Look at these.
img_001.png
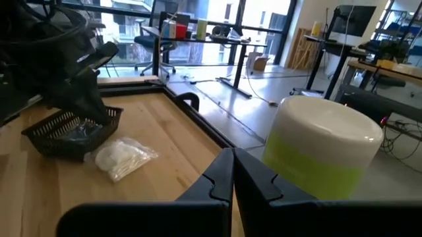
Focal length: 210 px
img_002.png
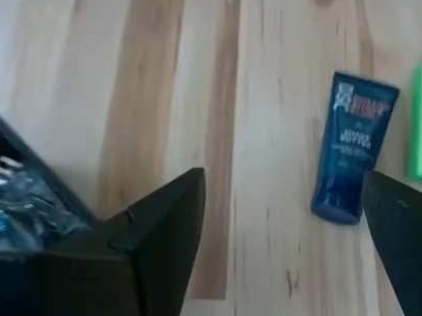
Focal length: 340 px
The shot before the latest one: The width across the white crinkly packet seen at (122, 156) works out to 0.096 metres.
